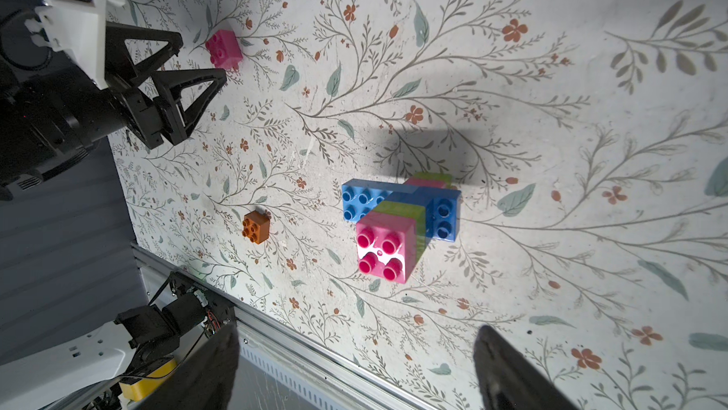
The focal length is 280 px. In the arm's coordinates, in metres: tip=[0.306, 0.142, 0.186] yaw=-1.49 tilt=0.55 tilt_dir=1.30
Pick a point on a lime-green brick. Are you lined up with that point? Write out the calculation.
Lime-green brick: pixel (410, 211)
Going straight down, the gripper lands at: (446, 215)
Offset right in the image ≈ -0.017 m
Offset up in the image ≈ 0.009 m
Image right, in the arm's axes = (cos(yaw), sin(yaw)) = (cos(-1.49), sin(-1.49)) = (0.081, -0.997)
Image up, in the arm's axes = (-sin(yaw), cos(yaw)) = (0.997, 0.081)
Move = offset right * image right + offset up * image up = -0.017 * (0.081, -0.997) + 0.009 * (0.997, 0.081) = (0.008, 0.018) m
New position = tip + move = (0.306, 0.142) + (0.008, 0.018) = (0.314, 0.160) m
Length of the move = sqrt(0.008^2 + 0.018^2) = 0.01970 m
Lined up (within 0.02 m)? 0.01970 < 0.02, so yes
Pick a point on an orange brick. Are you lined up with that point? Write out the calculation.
Orange brick: pixel (254, 221)
Going straight down, the gripper lands at: (446, 215)
Offset right in the image ≈ -0.264 m
Offset up in the image ≈ -0.080 m
Image right, in the arm's axes = (cos(yaw), sin(yaw)) = (cos(-1.49), sin(-1.49)) = (0.081, -0.997)
Image up, in the arm's axes = (-sin(yaw), cos(yaw)) = (0.997, 0.081)
Move = offset right * image right + offset up * image up = -0.264 * (0.081, -0.997) + (-0.080) * (0.997, 0.081) = (-0.101, 0.257) m
New position = tip + move = (0.306, 0.142) + (-0.101, 0.257) = (0.205, 0.399) m
Length of the move = sqrt((-0.101)^2 + 0.257^2) = 0.276 m
Lined up (within 0.02 m)? 0.276 >= 0.02, so no
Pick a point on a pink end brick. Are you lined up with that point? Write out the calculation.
Pink end brick: pixel (221, 45)
Going straight down, the gripper lands at: (446, 215)
Offset right in the image ≈ -0.277 m
Offset up in the image ≈ 0.128 m
Image right, in the arm's axes = (cos(yaw), sin(yaw)) = (cos(-1.49), sin(-1.49)) = (0.081, -0.997)
Image up, in the arm's axes = (-sin(yaw), cos(yaw)) = (0.997, 0.081)
Move = offset right * image right + offset up * image up = -0.277 * (0.081, -0.997) + 0.128 * (0.997, 0.081) = (0.105, 0.287) m
New position = tip + move = (0.306, 0.142) + (0.105, 0.287) = (0.411, 0.429) m
Length of the move = sqrt(0.105^2 + 0.287^2) = 0.306 m
Lined up (within 0.02 m)? 0.306 >= 0.02, so no
